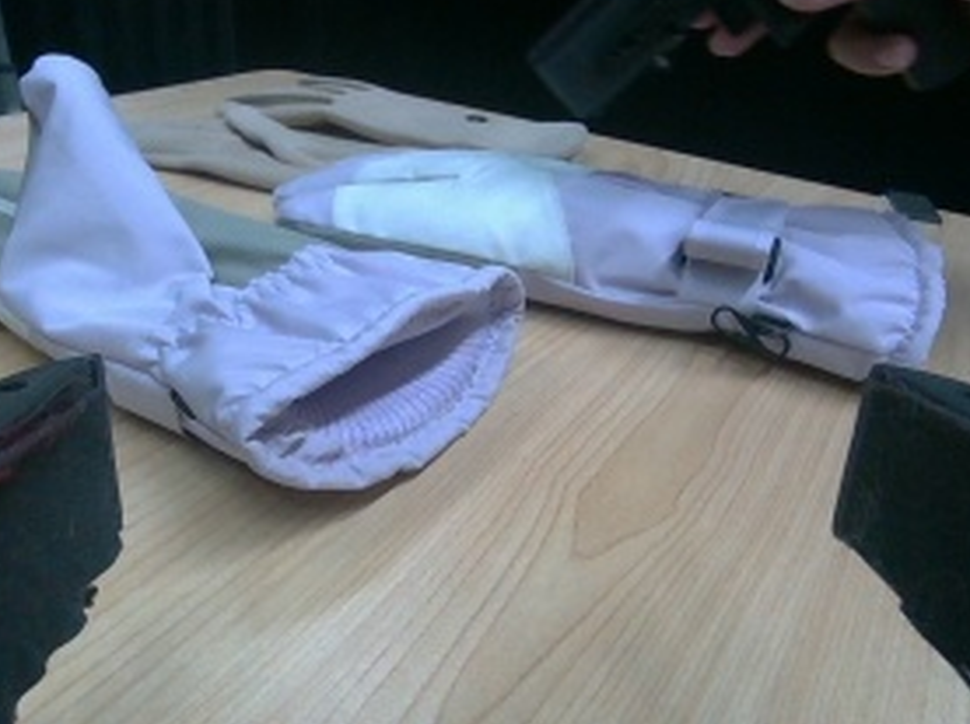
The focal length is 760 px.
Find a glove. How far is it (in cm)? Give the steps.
Position in the image: (810, 281)
Endpoints: (273, 201), (944, 307)
Size in the image = √((944 − 273)² + (307 − 201)²) = 679 px
Physical size ≈ 23.8 cm
Distance from the camera = focal length × physical size ÷ size in the image = 760 × 23.8 ÷ 679 = 26.6 cm
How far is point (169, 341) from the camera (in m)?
0.201
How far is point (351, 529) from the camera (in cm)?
18.6
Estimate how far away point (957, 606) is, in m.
0.074
